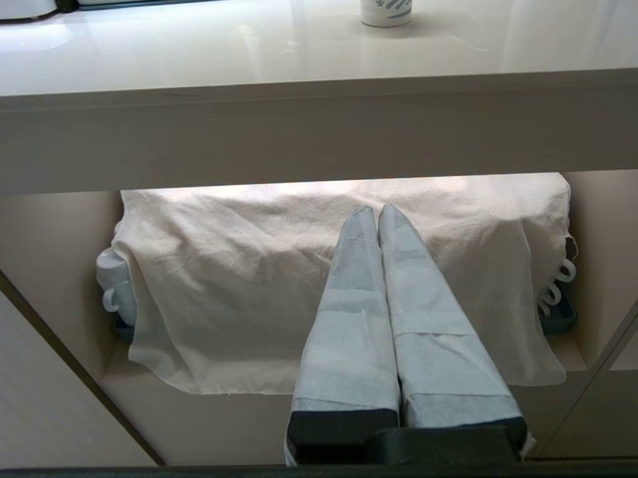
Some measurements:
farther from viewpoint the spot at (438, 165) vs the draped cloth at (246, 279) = draped cloth at (246, 279)
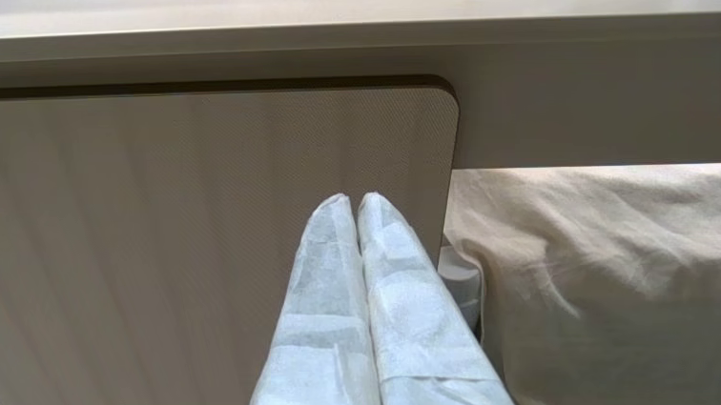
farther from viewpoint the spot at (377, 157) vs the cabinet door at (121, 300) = cabinet door at (121, 300)
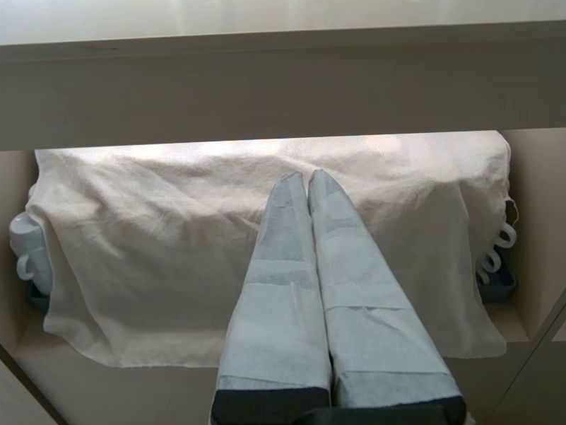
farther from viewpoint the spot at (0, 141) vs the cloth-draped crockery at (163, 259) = cloth-draped crockery at (163, 259)
